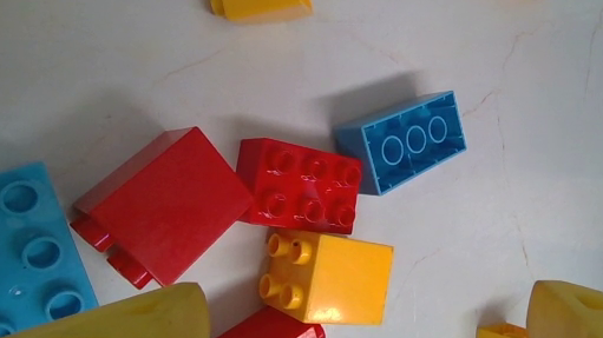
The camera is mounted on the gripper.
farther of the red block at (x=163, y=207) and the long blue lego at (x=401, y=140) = the long blue lego
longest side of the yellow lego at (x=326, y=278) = 2 inches
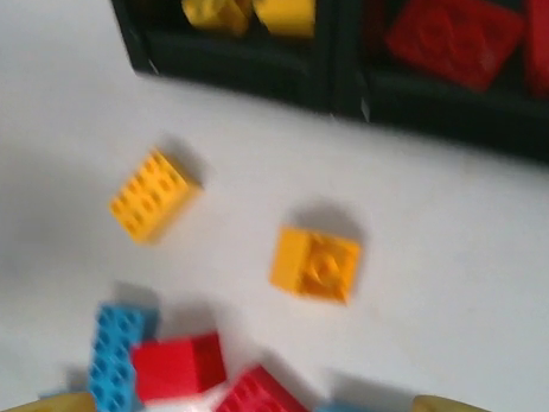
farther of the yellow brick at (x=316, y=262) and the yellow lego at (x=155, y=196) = the yellow lego
